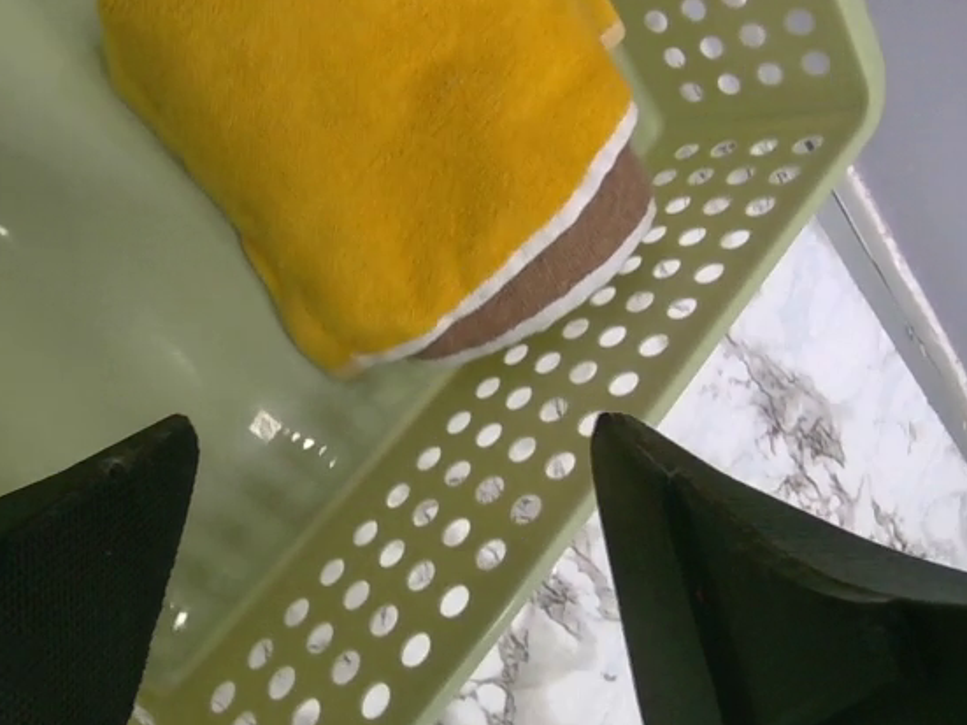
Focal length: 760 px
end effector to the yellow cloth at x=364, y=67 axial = 8.3 cm
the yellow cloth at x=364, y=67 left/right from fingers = Left 0.8 cm
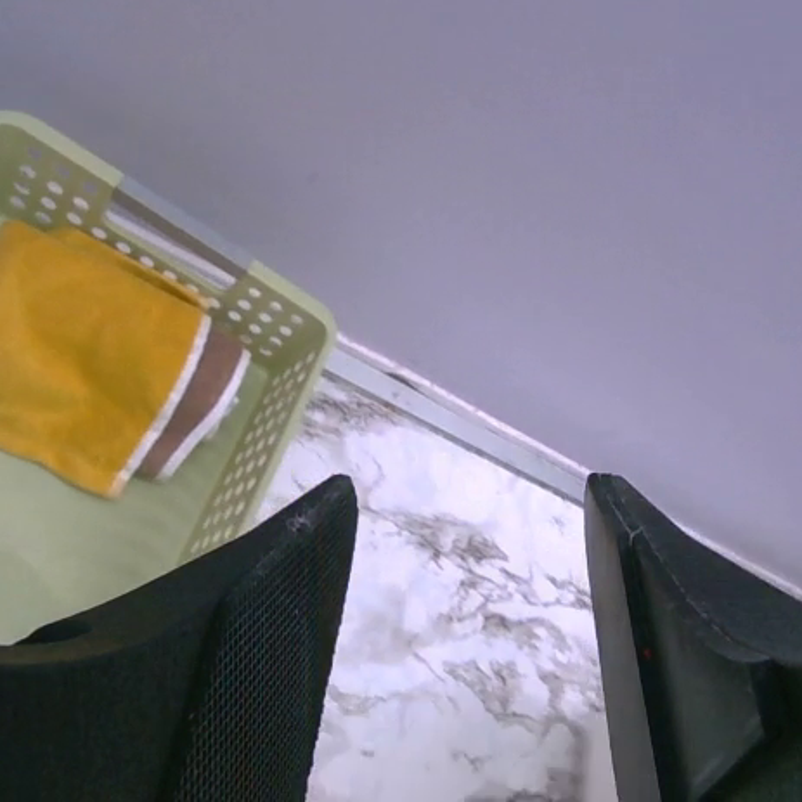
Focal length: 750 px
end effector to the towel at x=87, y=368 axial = 18.6 cm
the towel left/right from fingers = Left 21.4 cm
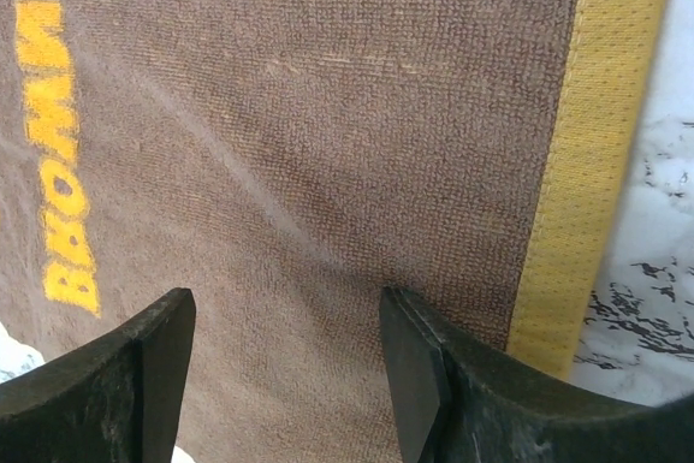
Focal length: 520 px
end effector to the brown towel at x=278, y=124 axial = 4.4 cm
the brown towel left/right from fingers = Left 0.3 cm
